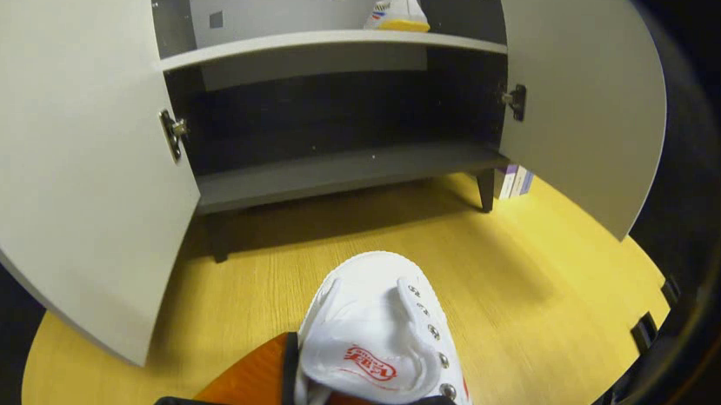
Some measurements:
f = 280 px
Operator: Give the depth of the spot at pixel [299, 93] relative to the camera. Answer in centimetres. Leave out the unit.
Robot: 51.9
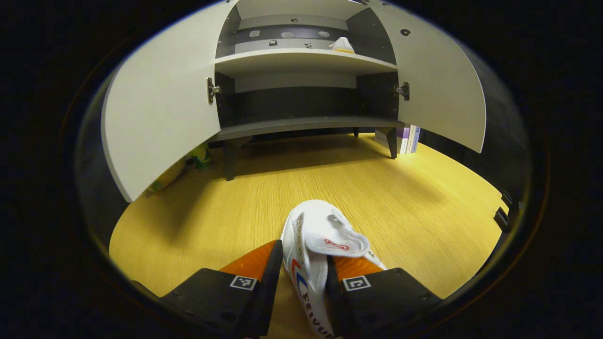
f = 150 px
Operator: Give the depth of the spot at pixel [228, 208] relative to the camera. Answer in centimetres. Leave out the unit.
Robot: 24.8
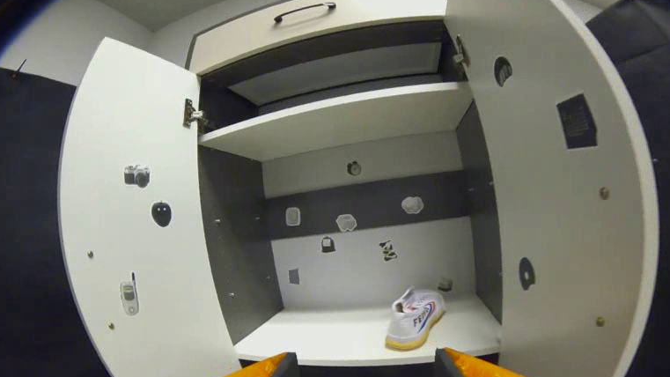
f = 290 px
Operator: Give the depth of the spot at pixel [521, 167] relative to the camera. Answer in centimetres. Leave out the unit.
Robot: 25.0
